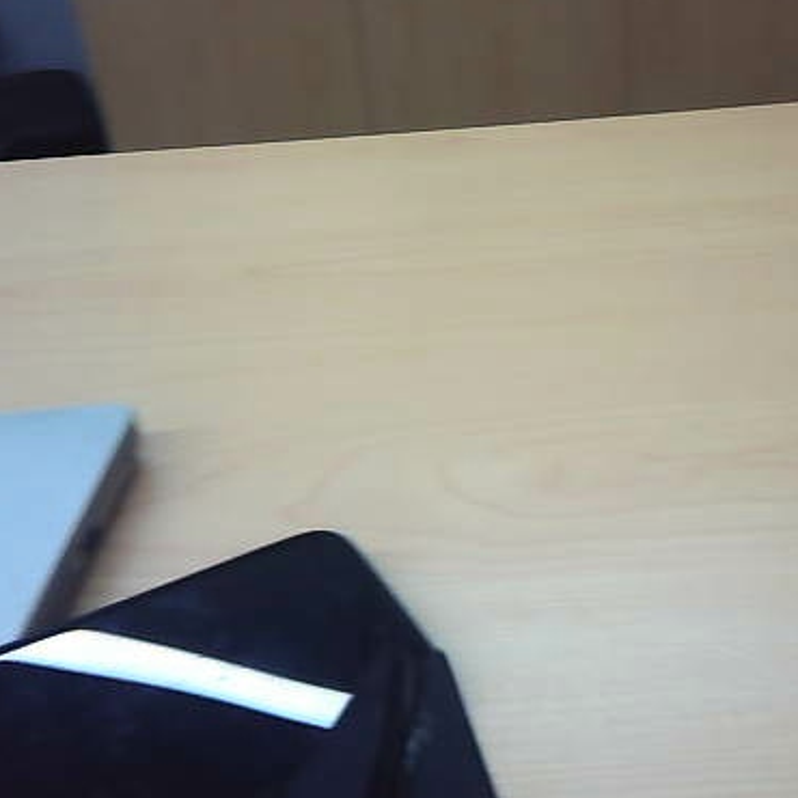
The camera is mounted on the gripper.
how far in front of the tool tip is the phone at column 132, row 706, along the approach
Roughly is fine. 0.10 m forward.
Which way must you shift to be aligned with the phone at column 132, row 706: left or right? That's left.
